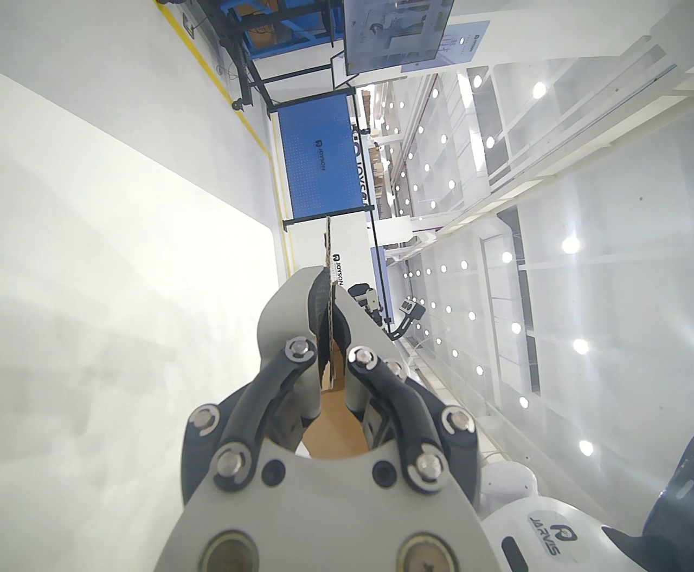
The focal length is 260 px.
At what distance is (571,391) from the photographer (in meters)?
3.964

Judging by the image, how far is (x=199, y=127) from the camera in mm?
1648

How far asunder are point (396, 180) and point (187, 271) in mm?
6863

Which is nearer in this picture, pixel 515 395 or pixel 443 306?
pixel 515 395

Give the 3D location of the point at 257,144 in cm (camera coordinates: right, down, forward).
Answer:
(-80.3, -158.1, 275.8)

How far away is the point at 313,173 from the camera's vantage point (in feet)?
11.057

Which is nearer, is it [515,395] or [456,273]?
[515,395]

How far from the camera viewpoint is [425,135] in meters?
5.606

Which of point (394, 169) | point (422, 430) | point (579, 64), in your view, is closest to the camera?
point (422, 430)

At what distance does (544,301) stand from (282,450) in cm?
553.4

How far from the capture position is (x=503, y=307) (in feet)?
16.911

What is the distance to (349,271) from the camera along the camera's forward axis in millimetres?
3326

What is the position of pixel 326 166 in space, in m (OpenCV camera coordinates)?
(-0.071, -1.625, 3.343)

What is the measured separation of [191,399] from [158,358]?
92 millimetres

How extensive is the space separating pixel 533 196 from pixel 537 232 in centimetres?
59.8

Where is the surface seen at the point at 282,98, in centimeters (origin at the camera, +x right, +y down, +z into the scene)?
(-63.8, -252.2, 329.8)

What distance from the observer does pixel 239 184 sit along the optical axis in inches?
86.53

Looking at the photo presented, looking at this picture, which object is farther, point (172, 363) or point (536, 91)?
point (536, 91)

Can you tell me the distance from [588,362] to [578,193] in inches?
98.01

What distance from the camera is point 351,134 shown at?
10.786 feet

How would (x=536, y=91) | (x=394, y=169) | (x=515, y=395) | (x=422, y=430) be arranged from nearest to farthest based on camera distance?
(x=422, y=430) < (x=536, y=91) < (x=515, y=395) < (x=394, y=169)

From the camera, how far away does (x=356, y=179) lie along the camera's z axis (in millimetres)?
3294

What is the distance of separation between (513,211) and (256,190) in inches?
178.72
